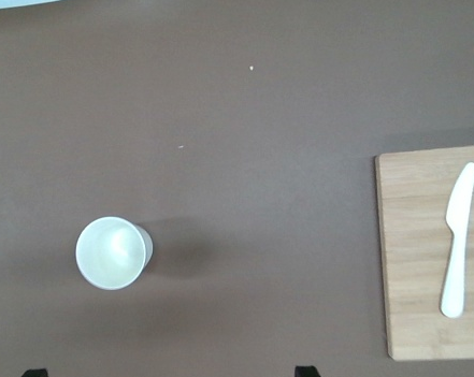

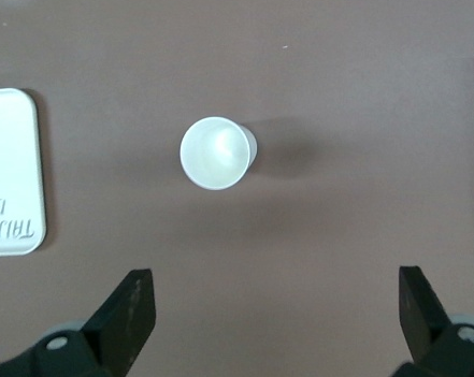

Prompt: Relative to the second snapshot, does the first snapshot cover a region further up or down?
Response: up

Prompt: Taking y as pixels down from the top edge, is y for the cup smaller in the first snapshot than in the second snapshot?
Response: no

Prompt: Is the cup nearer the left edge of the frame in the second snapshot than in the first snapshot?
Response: no

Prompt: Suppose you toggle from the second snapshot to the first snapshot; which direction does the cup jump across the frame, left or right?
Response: left

